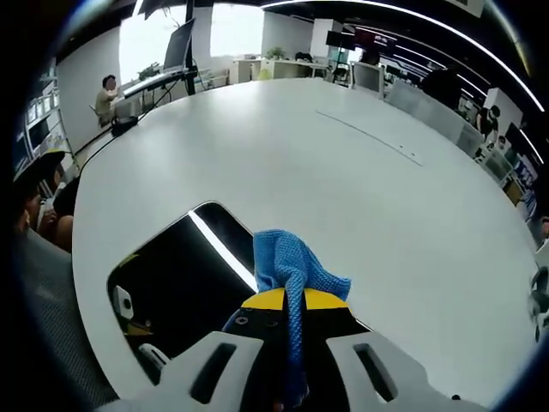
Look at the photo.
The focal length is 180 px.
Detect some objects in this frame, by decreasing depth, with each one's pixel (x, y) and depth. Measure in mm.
- white standing desk: [241, 70], 3296 mm
- white standing desk: [278, 69], 2936 mm
- gray mesh chair: [370, 78], 1361 mm

